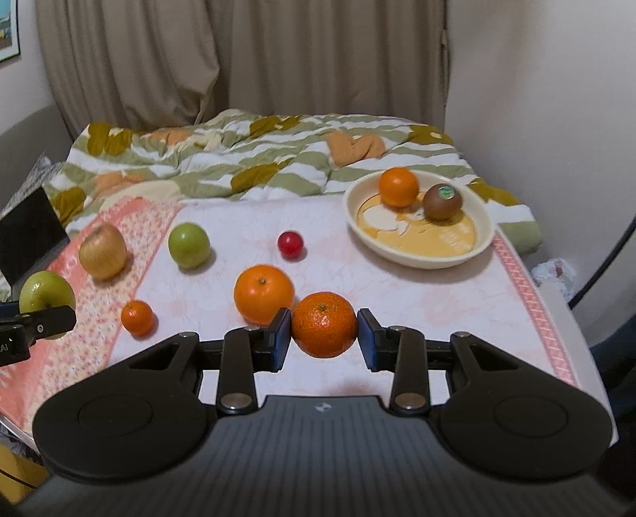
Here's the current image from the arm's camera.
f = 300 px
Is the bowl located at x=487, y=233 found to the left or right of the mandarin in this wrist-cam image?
Right.
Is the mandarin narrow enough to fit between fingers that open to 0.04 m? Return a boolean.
True
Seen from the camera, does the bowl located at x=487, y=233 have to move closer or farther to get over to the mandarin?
Closer.
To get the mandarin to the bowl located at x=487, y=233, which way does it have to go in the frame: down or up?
Up.
